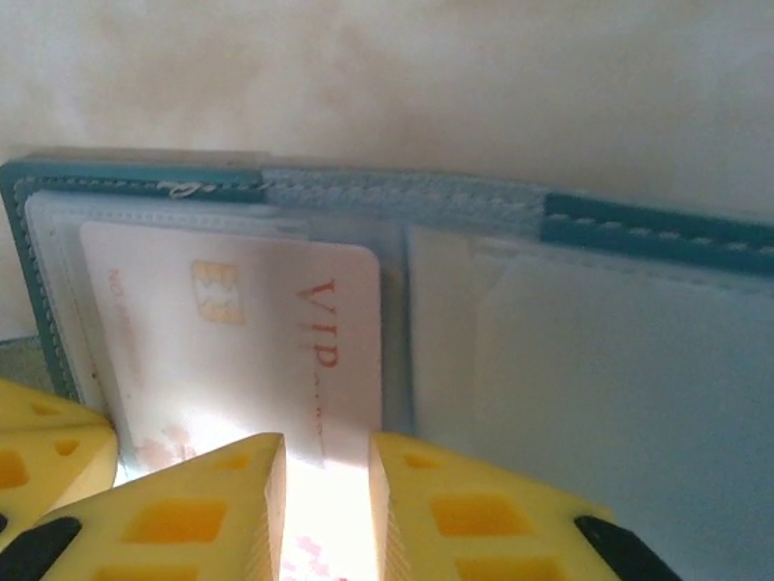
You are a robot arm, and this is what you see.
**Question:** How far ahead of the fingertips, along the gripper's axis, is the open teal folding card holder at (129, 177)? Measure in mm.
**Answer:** 25

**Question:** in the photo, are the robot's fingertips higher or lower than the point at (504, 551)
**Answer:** higher

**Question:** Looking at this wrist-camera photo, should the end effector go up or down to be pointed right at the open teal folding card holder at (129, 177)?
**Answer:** up

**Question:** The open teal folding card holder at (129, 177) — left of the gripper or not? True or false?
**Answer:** true

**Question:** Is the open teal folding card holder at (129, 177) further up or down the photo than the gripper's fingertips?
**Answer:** up

